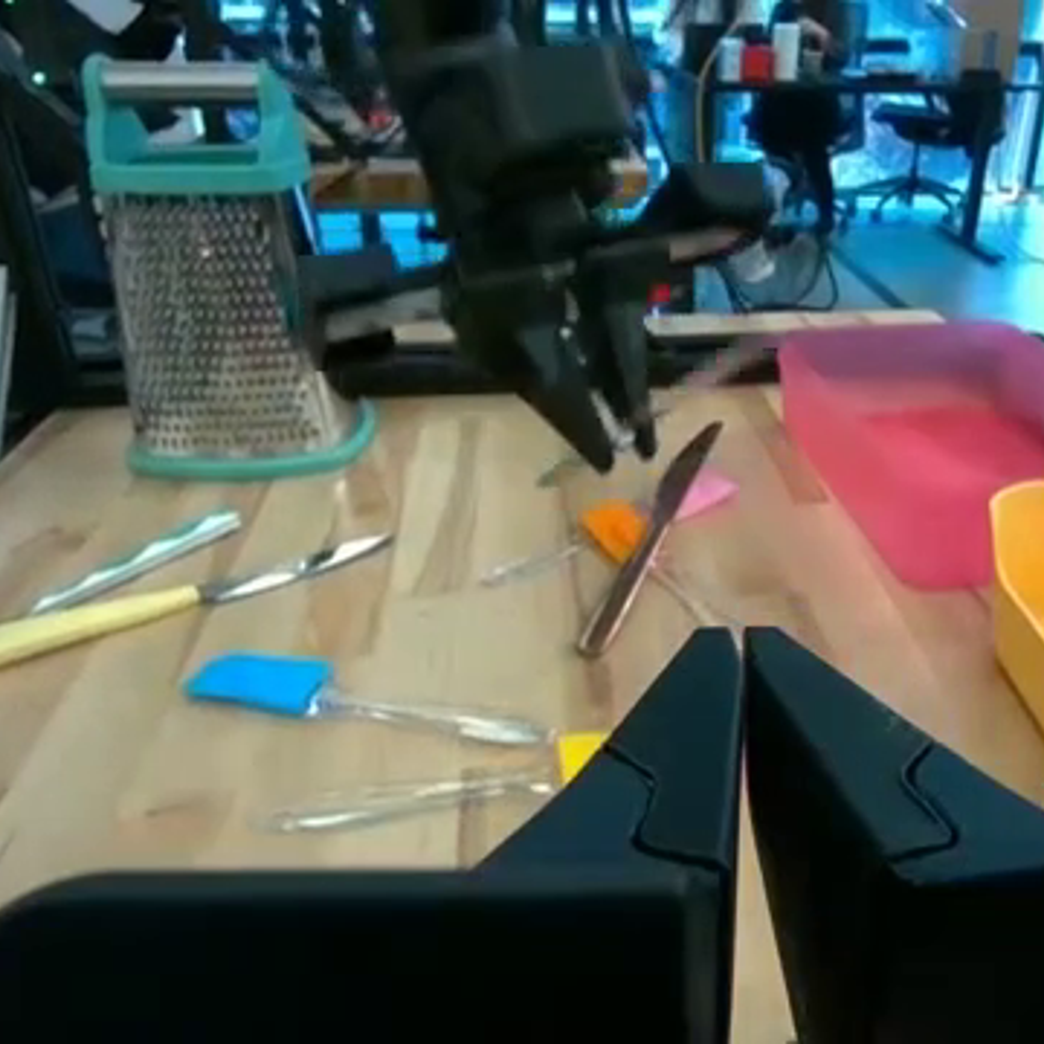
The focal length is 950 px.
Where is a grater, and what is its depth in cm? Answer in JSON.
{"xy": [242, 416], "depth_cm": 60.6}
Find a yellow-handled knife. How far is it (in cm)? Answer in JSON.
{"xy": [47, 633], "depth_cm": 44.2}
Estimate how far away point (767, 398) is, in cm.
74.6
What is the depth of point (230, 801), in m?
0.367
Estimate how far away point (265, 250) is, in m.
0.566
